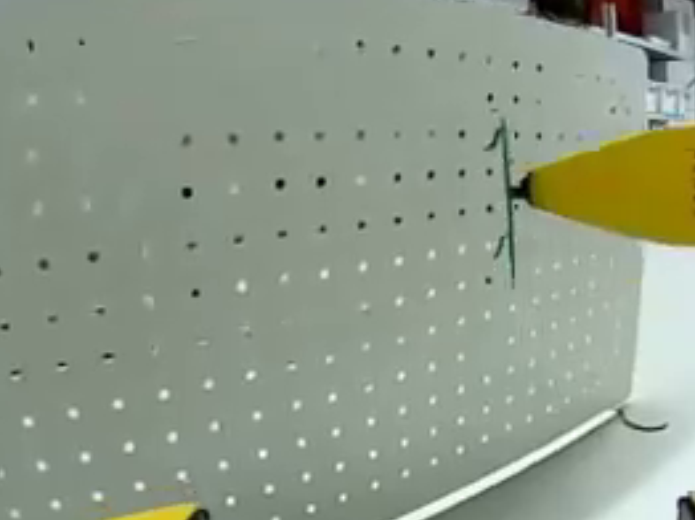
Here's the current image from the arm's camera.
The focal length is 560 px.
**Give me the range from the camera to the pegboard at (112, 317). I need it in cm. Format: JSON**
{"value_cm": 26.4}

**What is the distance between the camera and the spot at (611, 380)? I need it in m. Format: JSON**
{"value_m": 0.506}

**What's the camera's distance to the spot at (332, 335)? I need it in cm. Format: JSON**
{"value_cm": 33.2}

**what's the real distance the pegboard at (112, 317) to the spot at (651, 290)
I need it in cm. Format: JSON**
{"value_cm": 95.7}

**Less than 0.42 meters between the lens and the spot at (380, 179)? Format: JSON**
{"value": true}

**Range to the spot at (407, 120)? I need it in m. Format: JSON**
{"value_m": 0.333}

